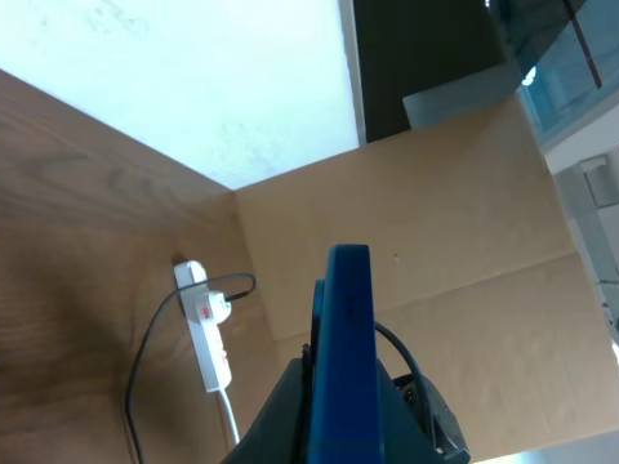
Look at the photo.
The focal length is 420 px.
(1) How far from the camera would you say the spot at <317, 31> is in mm? Leave out the unit.
Solution: 545
(2) Measured from the camera, is the spot at <618, 92> farther than the spot at <270, 329>?
Solution: Yes
(3) Can you measure the spot at <370, 206> to the spot at <599, 116> in mm? Leave out the unit.
Solution: 1887
(4) Is the spot at <599, 116> farther from the camera than the spot at <239, 228>, or is it the other way around?
Solution: spot at <599, 116>
